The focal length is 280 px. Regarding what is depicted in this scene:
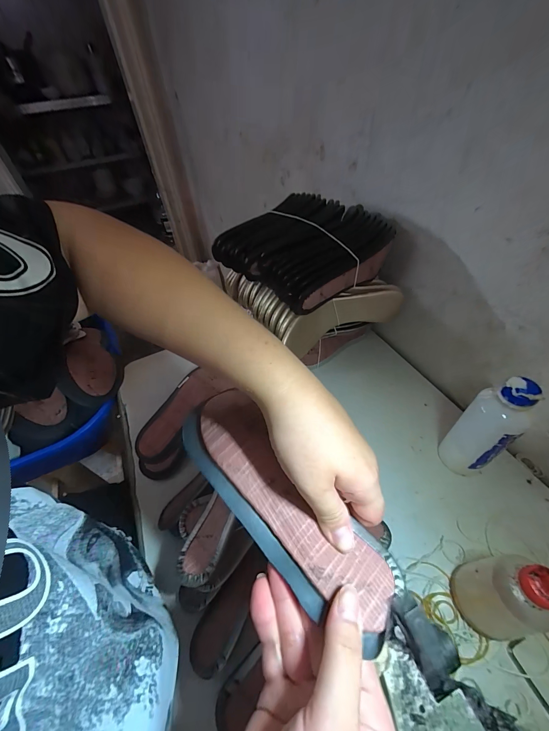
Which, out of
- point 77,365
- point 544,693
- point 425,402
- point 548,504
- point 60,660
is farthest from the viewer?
point 77,365

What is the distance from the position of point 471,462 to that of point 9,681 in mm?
453

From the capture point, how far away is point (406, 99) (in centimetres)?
34.2

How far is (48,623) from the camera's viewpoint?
0.528 feet

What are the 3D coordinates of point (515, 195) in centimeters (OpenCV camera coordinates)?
(25.8, -18.2, 30.2)

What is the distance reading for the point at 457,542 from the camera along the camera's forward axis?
0.352m

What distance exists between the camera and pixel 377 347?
0.560 metres

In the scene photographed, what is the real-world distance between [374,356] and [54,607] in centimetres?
52.3

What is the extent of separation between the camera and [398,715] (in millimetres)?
154

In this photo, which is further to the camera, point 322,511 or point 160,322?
point 160,322

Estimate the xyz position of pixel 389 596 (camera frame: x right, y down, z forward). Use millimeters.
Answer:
(73, 148, 181)

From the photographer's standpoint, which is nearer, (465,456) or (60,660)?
(60,660)

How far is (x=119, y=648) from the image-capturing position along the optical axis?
7.74 inches

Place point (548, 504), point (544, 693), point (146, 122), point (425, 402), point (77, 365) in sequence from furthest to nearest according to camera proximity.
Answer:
1. point (146, 122)
2. point (77, 365)
3. point (425, 402)
4. point (548, 504)
5. point (544, 693)

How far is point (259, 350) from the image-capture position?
195mm

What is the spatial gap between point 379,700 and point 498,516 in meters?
0.316

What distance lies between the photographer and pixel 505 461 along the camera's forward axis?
1.319ft

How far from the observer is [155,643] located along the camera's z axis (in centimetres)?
22.2

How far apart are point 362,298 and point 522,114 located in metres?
0.235

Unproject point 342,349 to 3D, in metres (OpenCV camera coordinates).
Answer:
(0.134, -0.031, 0.561)

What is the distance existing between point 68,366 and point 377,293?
1.838 feet

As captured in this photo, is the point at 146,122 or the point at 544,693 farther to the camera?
the point at 146,122

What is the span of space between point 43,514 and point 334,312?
1.304ft
